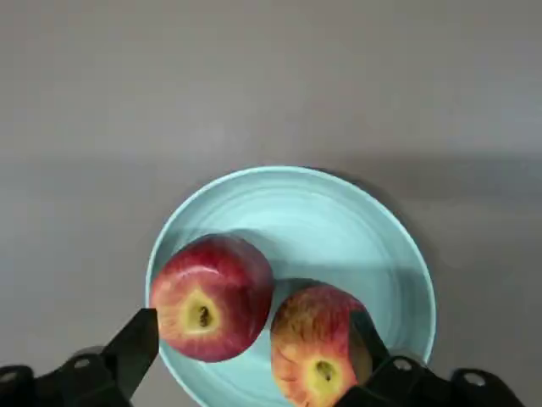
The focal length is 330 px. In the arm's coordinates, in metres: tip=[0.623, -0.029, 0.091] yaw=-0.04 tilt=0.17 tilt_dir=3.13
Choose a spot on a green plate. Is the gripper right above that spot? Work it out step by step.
Green plate: at (385, 254)
Where the gripper would land: (283, 262)
Gap right in the picture ≈ 0.071 m
Gap up in the picture ≈ 0.010 m
Picture right, in the arm's axes = (cos(yaw), sin(yaw)) = (cos(-0.04), sin(-0.04)) = (0.999, -0.040)
Picture up, in the arm's axes = (-sin(yaw), cos(yaw)) = (0.040, 0.999)
Move = gap right × picture right + gap up × picture up = 0.071 × (0.999, -0.040) + 0.010 × (0.040, 0.999) = (0.071, 0.007) m
New position = tip + move = (0.623, -0.029) + (0.071, 0.007) = (0.694, -0.022) m
Distance to move = √(0.071² + 0.007²) = 0.071 m
Lined up (within 0.02 m)? 0.071 ≥ 0.02, so no
